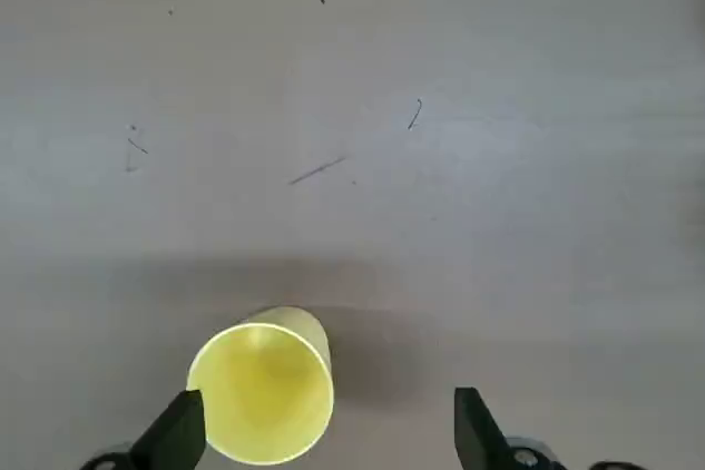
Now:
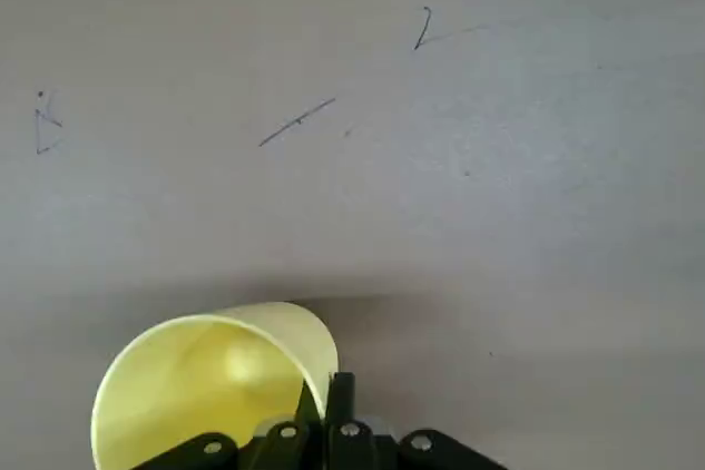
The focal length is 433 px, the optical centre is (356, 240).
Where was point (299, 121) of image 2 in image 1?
[320, 170]
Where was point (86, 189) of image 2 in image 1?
[160, 201]
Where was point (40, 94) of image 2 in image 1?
[133, 127]
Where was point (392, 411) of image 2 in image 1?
[364, 377]
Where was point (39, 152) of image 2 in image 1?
[128, 169]
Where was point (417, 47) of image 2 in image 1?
[409, 127]
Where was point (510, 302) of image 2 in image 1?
[453, 310]
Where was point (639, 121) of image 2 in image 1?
[553, 197]
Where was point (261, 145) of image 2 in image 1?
[291, 183]
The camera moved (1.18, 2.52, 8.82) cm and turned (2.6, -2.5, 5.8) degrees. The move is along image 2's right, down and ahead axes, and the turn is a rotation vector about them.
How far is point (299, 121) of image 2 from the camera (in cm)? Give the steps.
Match in image 1: (320, 170)
Lens distortion: small
With the camera's turn undone = (320, 170) rotated by (-2.6, 2.5, -5.8) degrees = (333, 193)
Shift in y = 193 - 121 = 72 px
Pixels from centre = 193 - 240 = -47 px
Depth = (focal length × move down - pixels from centre × move ahead) / shift = (433 × 2.52 - (-47) × 8.82) / 72 = (1091.16 - (-414.54)) / 72 = 1505.7 / 72 = 20.9 cm
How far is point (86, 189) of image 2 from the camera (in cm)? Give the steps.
Match in image 1: (160, 201)
Lens distortion: small
With the camera's turn undone = (160, 201) rotated by (-2.6, 2.5, -5.8) degrees = (181, 240)
Shift in x = 181 - 86 = 95 px
Pixels from centre = 181 - 356 = -175 px
Depth = (focal length × move right - pixels from centre × move ahead) / shift = (433 × 1.18 - (-175) × 8.82) / 95 = (510.94 - (-1543.5)) / 95 = 2054.44 / 95 = 21.6 cm
